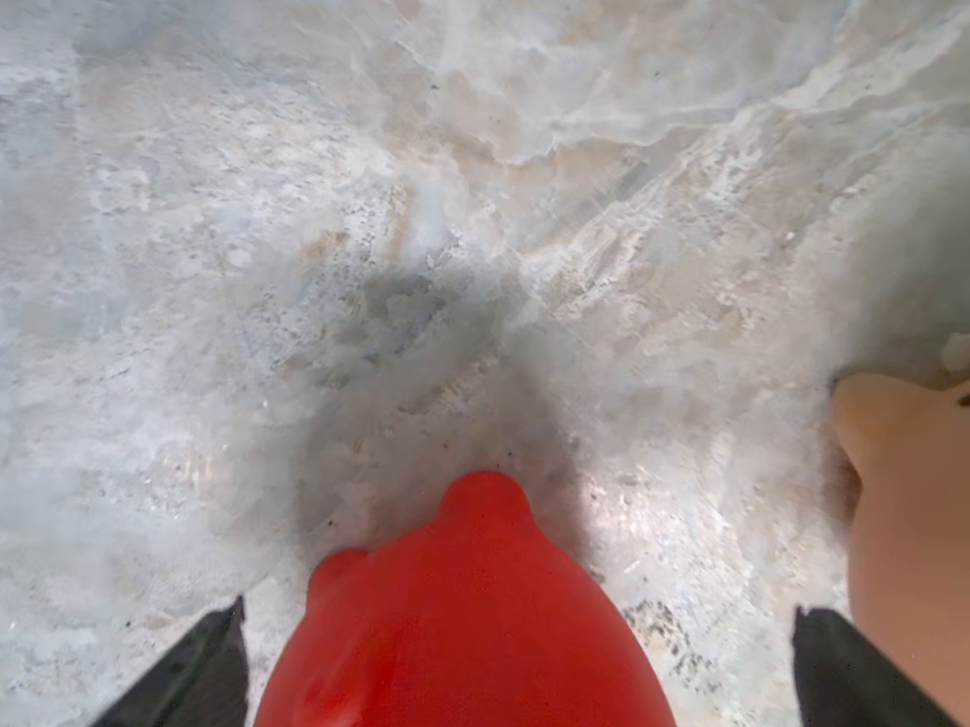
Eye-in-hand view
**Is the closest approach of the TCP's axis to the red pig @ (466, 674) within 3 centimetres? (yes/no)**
no

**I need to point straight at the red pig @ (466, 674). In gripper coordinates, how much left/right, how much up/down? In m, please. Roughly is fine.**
0.01 left; 0.04 down

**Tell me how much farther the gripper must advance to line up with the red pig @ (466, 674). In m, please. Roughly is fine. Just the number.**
0.02

